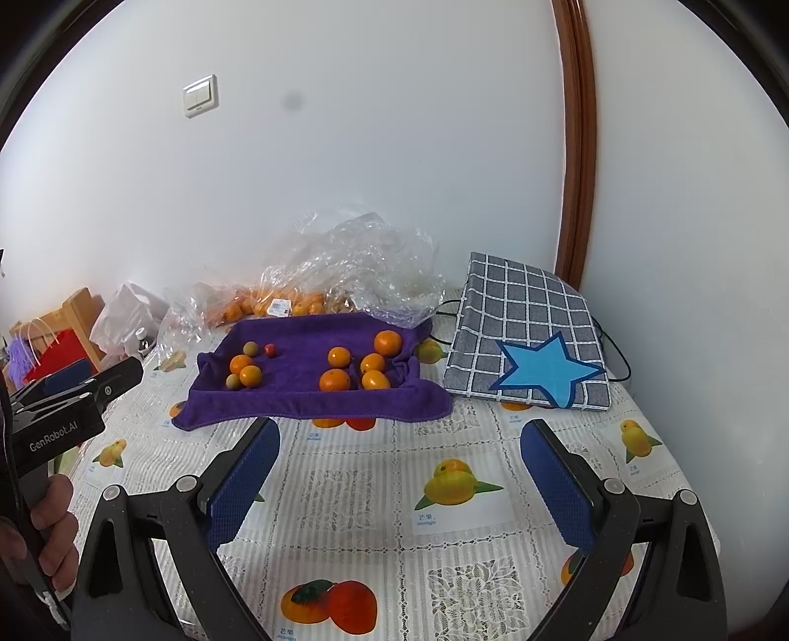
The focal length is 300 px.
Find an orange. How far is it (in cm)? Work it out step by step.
Location: (335, 379)
Opposite edges: (319, 380), (349, 379)
Span in the image = sqrt((349 - 319)^2 + (380 - 379)^2) = 30 px
True span: about 4.1 cm
Depth = focal length * true span / span in the image = 300 * 4.1 / 30 = 41.0 cm
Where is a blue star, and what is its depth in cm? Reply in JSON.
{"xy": [546, 368], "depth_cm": 39.2}
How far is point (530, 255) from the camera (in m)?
0.66
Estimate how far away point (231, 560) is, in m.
0.20
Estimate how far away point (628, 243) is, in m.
0.43
